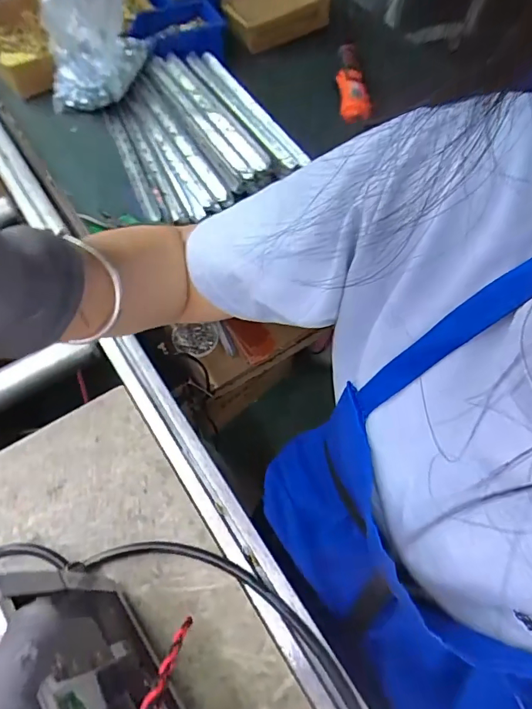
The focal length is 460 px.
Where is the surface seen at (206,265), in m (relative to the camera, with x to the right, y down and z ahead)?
(-0.042, -0.063, 0.324)

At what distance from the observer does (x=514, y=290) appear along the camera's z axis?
0.210m

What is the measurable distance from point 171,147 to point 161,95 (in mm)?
119

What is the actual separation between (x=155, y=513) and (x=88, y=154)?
573 mm

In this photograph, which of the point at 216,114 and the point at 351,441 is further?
the point at 216,114

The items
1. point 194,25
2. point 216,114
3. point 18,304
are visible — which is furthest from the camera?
point 194,25

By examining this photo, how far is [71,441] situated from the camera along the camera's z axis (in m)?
0.524

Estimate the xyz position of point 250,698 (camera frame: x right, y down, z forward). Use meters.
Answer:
(-0.014, 0.316, 0.419)

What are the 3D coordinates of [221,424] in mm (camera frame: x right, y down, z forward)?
(-119, 188, 1229)

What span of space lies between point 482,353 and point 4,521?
493 mm

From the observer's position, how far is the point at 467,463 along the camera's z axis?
0.792ft

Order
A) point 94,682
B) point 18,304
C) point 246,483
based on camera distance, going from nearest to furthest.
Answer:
point 18,304 → point 94,682 → point 246,483

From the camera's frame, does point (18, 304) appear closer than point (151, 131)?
Yes

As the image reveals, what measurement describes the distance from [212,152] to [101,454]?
0.470 m

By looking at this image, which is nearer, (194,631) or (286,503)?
(194,631)

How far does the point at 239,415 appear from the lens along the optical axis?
126.8 centimetres

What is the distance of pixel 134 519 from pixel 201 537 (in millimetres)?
75

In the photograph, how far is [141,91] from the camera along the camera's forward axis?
2.464 feet

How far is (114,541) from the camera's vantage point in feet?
1.571

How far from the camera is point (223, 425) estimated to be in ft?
4.098

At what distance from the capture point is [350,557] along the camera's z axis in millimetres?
482

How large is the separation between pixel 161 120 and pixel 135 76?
90 mm

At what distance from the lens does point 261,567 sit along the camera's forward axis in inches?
18.71
